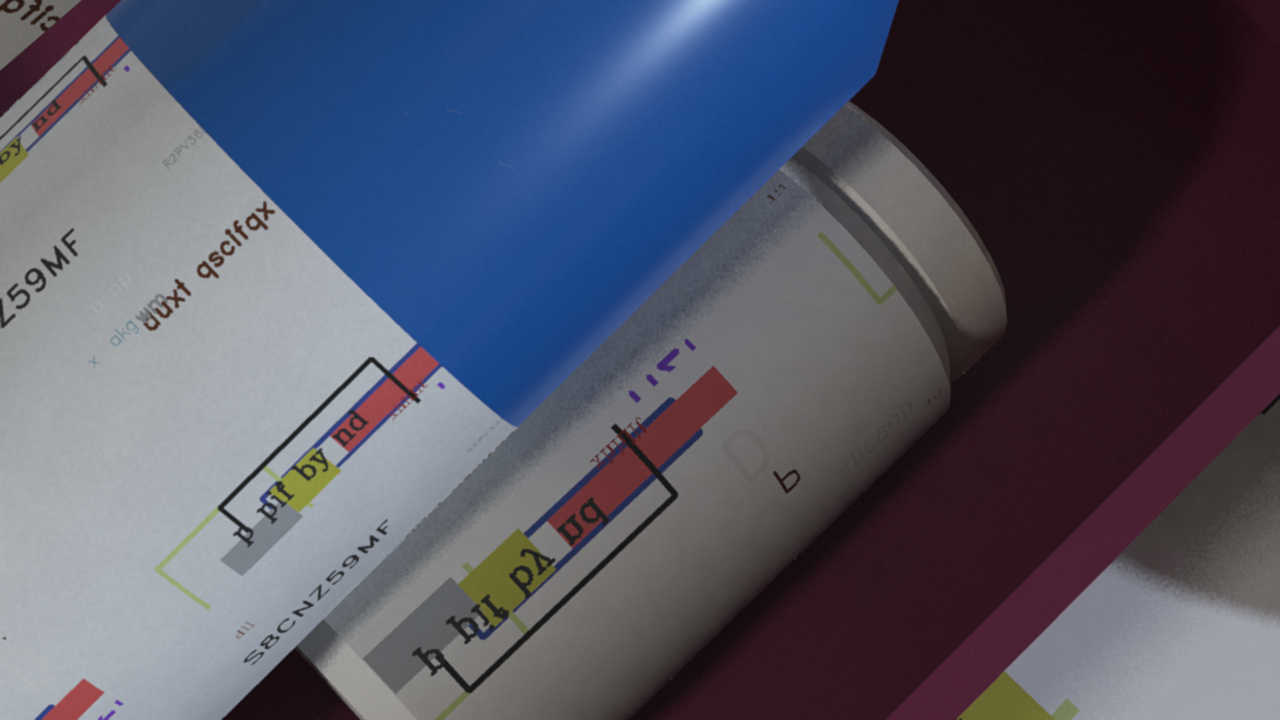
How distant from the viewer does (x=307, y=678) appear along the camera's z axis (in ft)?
1.461

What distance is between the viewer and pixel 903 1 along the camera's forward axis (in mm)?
486

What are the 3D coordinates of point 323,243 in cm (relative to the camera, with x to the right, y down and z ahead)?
(-4.3, -1.6, 31.1)

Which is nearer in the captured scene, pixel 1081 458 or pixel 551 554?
pixel 551 554

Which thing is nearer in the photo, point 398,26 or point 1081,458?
point 398,26

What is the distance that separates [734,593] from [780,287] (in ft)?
0.179

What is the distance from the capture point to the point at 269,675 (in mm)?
445

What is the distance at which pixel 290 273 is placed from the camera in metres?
0.311

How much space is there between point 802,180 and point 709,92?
80 mm

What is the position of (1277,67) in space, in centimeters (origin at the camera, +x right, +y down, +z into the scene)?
(13.4, -6.1, 48.3)

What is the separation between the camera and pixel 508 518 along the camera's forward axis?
38.1 cm

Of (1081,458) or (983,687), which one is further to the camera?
(1081,458)

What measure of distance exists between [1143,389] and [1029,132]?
59 millimetres

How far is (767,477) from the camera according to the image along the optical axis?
394mm

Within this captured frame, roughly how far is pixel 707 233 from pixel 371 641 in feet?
0.291

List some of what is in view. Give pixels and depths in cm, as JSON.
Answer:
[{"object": "jar", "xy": [683, 453], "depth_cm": 38.7}]

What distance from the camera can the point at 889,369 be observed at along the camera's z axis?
40.0cm

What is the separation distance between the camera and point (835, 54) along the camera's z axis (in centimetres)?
33.3
